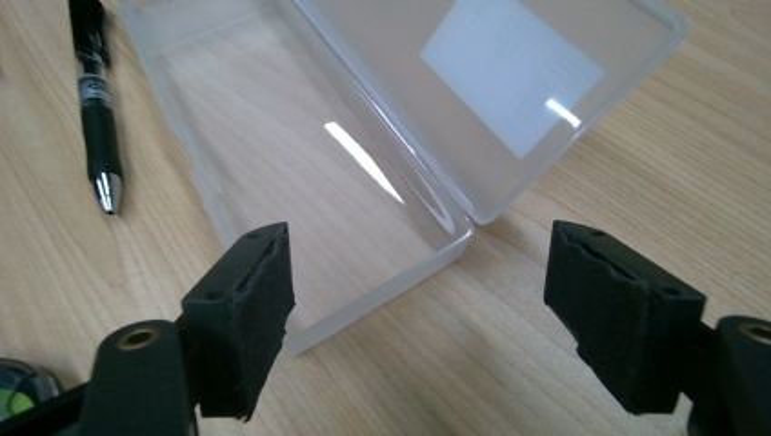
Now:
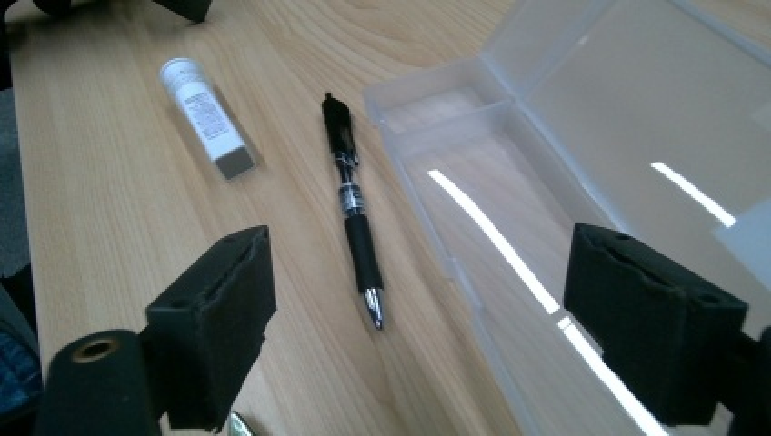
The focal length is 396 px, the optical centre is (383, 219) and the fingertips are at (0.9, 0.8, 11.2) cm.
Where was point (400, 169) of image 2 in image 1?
[150, 55]
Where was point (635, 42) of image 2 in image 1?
out of view
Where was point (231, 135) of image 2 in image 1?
out of view
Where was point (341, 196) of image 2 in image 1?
[80, 88]
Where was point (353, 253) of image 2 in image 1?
[86, 140]
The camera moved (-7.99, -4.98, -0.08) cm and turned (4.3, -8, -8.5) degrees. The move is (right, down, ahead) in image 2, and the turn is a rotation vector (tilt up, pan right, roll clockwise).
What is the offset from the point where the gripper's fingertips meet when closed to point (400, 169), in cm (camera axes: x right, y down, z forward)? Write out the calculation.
In image 1: (150, 55)
Lens distortion: small
With the camera's turn undone = (150, 55) rotated by (-4.3, 8, 8.5) degrees = (246, 72)
Shift in x = 246 - 400 = -154 px
Pixels from centre = 246 - 383 = -137 px
Depth = (focal length * move right - pixels from centre * move ahead) / shift = (396 * (-7.99) - (-137) * (-0.08)) / (-154) = (-3164.04 - 10.96) / (-154) = -3175 / (-154) = 20.6 cm
Right of the camera = (x - centre x) * depth / focal length = (400 - 383) * 20.6 / 396 = 0.9 cm
Down from the camera = (y - centre y) * depth / focal length = (169 - 219) * 20.6 / 396 = -2.6 cm
Offset = (right, down, depth) - fingertips = (0.9, -2.6, 20.6) - (0.9, 0.8, 11.2) = (0.0, -3.4, 9.4) cm
If I closed now, would that point be between the fingertips? no
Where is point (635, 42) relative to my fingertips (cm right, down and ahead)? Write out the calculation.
In image 1: out of view, so can't triangulate
Estimated depth ~ 17.2 cm
Right of the camera ~ 11.1 cm
Down from the camera ~ -7.8 cm
Offset = (right, down, depth) - fingertips = (11.1, -7.8, 17.2) - (0.9, 0.8, 11.2) = (10.2, -8.6, 6.0) cm
If I closed now, would that point be between the fingertips? no
